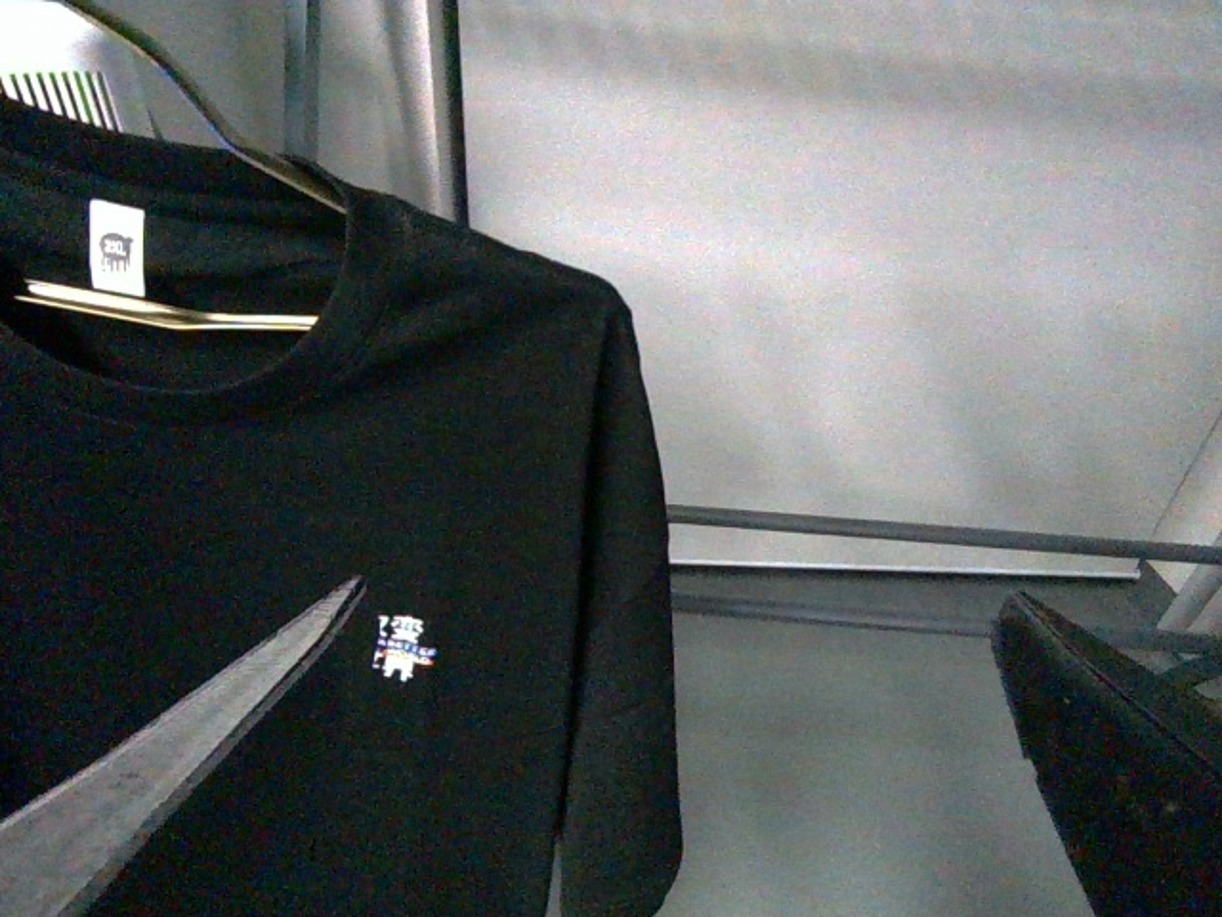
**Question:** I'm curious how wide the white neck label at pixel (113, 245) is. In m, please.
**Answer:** 0.019 meters or so.

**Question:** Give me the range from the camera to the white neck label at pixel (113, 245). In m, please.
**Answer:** The camera is 0.274 meters from the white neck label at pixel (113, 245).

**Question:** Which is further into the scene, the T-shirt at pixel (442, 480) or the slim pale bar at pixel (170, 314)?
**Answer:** It would be the T-shirt.

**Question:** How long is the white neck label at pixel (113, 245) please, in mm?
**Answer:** Estimated 32 millimeters.

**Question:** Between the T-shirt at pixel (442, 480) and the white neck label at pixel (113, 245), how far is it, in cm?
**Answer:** Around 14.8 centimeters.

